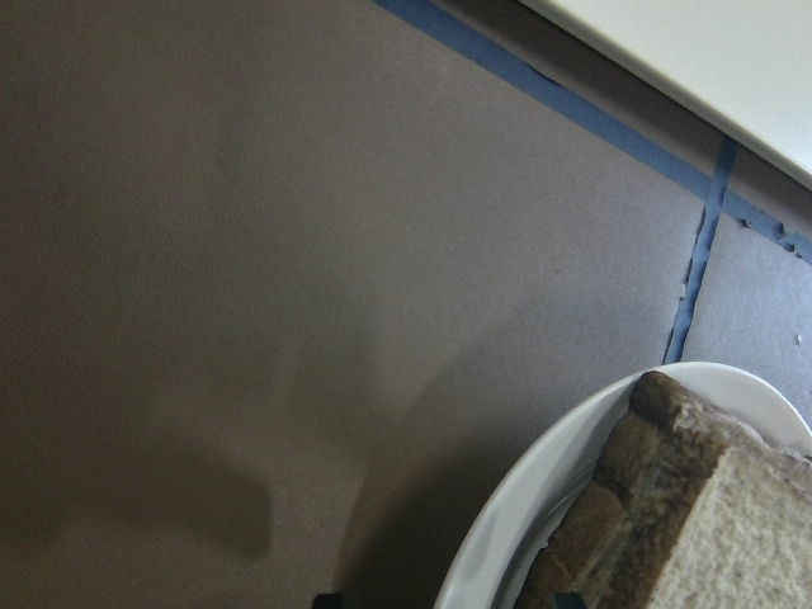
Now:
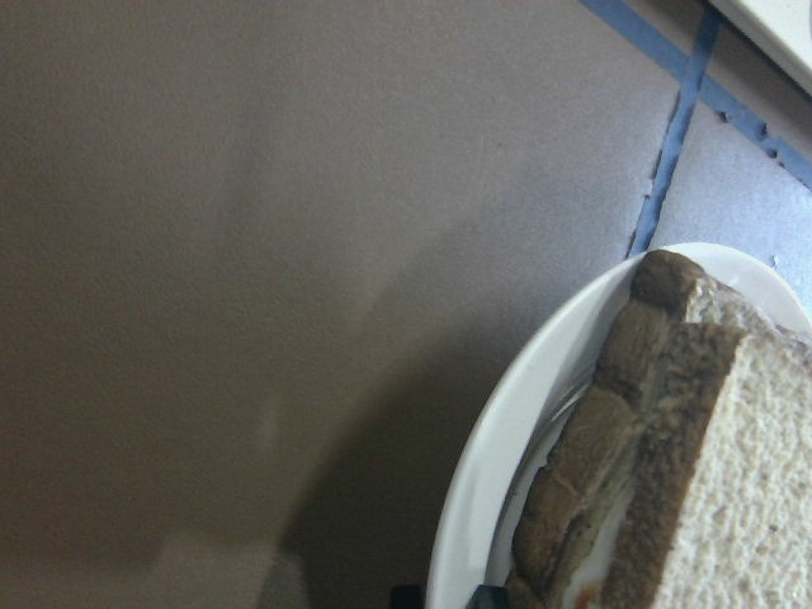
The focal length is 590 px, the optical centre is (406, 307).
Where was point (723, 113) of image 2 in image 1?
[744, 220]
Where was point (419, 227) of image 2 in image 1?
[495, 346]
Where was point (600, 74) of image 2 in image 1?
[637, 203]
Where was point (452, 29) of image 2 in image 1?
[516, 187]
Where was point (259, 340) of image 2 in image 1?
[375, 449]
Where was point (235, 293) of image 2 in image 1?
[357, 413]
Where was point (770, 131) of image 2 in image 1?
[787, 229]
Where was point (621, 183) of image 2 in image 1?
[658, 290]
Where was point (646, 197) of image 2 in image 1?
[680, 299]
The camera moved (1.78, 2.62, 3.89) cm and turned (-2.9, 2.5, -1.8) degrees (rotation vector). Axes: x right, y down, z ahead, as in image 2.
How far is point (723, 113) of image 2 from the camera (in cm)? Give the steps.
In image 1: (744, 220)
Lens distortion: small
With the camera's turn undone = (744, 220) rotated by (2.9, -2.5, 1.8) degrees = (716, 202)
Shift in y = 202 − 113 = 89 px
Pixels from centre = 202 − 307 = -105 px
Depth = (focal length × move down − pixels from centre × move ahead) ÷ shift = (590 × 2.62 − (-105) × 3.89) ÷ 89 = (1545.8 − (-408.45)) ÷ 89 = 1954.25 ÷ 89 = 22.0 cm
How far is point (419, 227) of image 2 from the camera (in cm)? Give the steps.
In image 1: (495, 346)
Lens distortion: small
With the camera's turn undone = (495, 346) rotated by (2.9, -2.5, 1.8) degrees = (468, 318)
Shift in y = 318 − 227 = 91 px
Pixels from centre = 318 − 307 = 11 px
Depth = (focal length × move down − pixels from centre × move ahead) ÷ shift = (590 × 2.62 − 11 × 3.89) ÷ 91 = (1545.8 − 42.79) ÷ 91 = 1503.01 ÷ 91 = 16.5 cm
